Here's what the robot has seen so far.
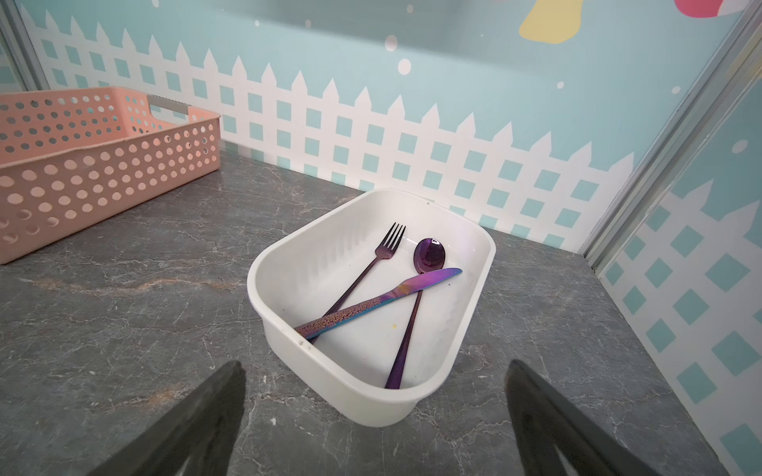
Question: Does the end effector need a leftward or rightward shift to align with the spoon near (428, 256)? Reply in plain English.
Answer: right

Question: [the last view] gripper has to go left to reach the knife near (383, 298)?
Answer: nope

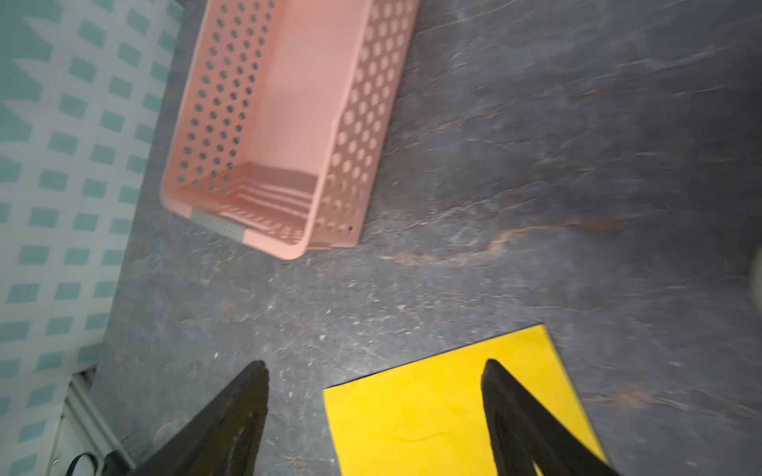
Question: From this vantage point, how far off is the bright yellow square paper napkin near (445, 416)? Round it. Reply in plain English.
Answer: It's roughly 20cm from the lens.

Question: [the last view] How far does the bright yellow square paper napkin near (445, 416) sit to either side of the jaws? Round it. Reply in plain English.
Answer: 6cm to the right, approximately.

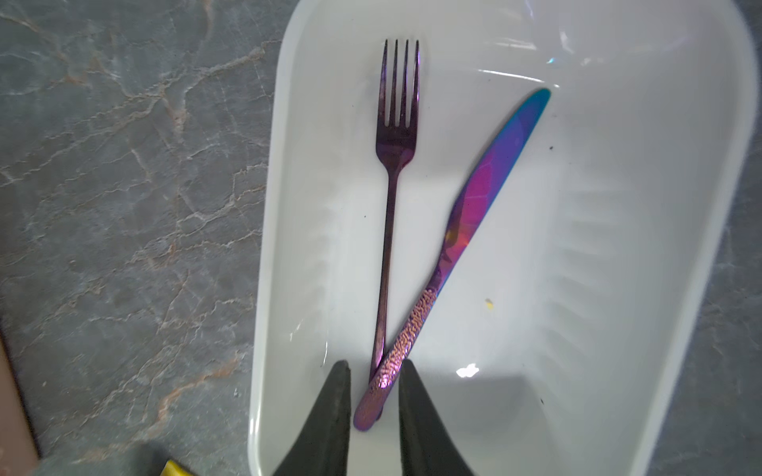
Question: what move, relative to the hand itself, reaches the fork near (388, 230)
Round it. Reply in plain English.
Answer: 1cm to the right, 1cm up and 8cm forward to get there.

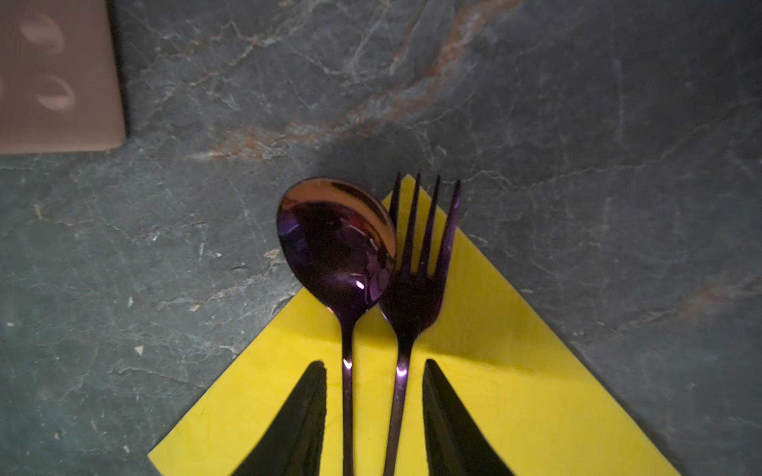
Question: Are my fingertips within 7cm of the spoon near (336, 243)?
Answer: yep

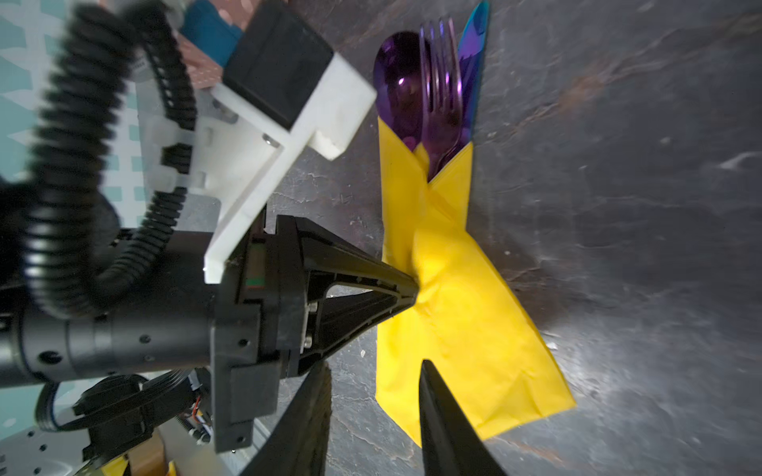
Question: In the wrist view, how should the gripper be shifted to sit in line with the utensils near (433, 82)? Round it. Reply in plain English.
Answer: 3cm to the right and 9cm up should do it.

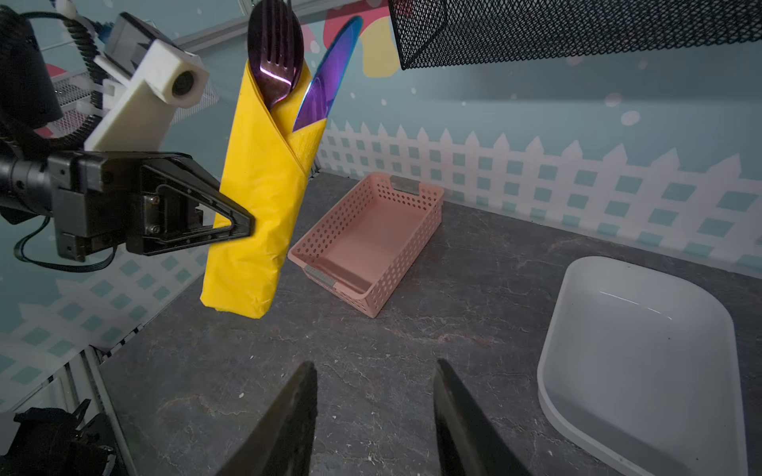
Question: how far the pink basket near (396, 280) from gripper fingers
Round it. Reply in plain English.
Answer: Estimated at 42cm.

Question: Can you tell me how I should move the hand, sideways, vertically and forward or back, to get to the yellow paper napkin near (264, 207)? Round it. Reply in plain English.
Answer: 8cm to the left, 1cm up and 12cm forward, gripper frame.

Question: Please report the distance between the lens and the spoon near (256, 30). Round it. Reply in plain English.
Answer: Estimated at 17cm.

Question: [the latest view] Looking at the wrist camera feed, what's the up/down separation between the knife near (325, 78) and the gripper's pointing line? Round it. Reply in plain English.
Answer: Roughly 9cm up.

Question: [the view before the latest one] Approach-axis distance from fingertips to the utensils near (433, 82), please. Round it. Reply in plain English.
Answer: 10cm or so.

